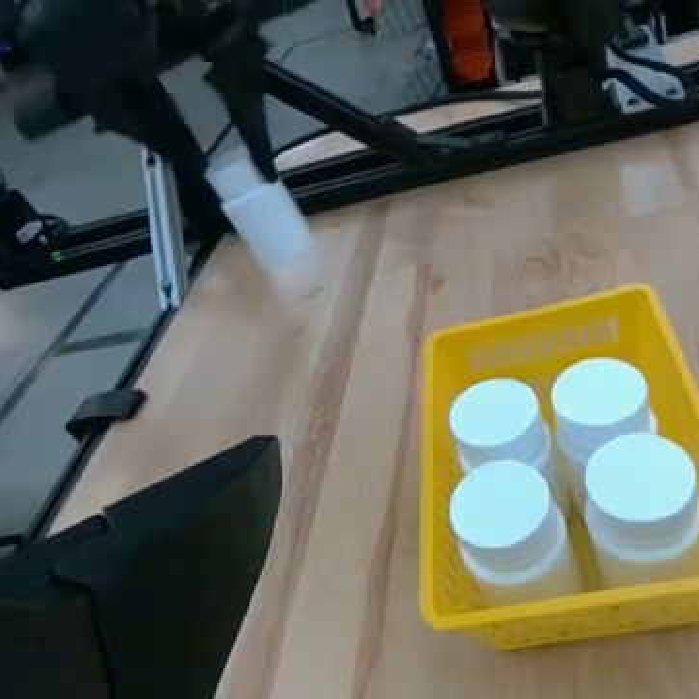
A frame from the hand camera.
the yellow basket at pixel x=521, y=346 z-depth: 0.311 m
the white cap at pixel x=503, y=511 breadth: 0.034 m
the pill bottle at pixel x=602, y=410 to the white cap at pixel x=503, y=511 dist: 0.054 m
